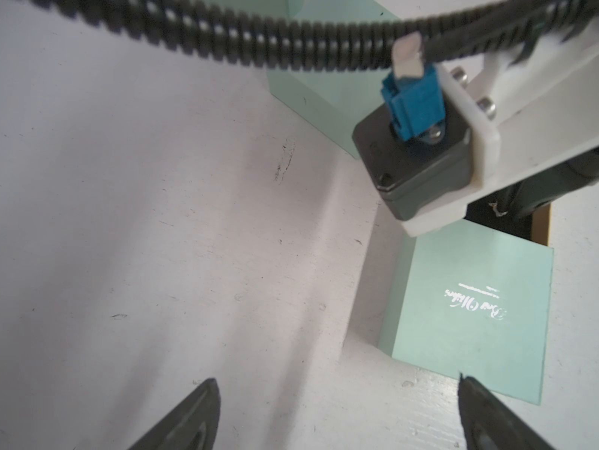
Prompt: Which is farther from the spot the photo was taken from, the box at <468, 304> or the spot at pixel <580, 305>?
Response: spot at pixel <580, 305>

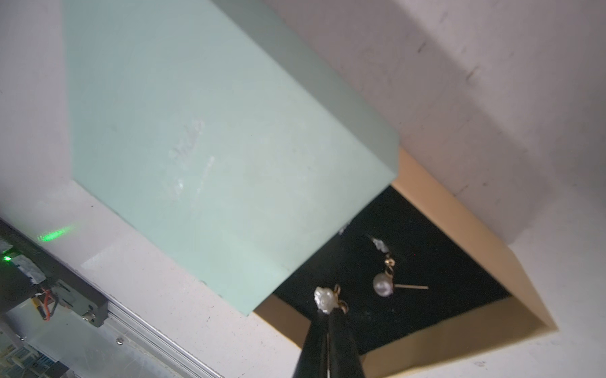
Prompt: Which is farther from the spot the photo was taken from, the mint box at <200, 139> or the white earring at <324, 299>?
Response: white earring

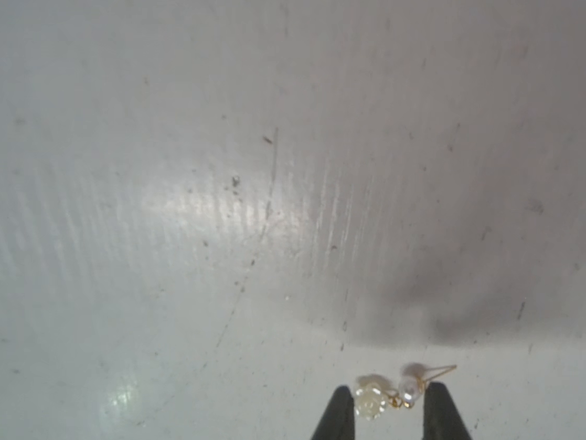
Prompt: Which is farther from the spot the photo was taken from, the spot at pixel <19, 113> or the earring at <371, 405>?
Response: earring at <371, 405>

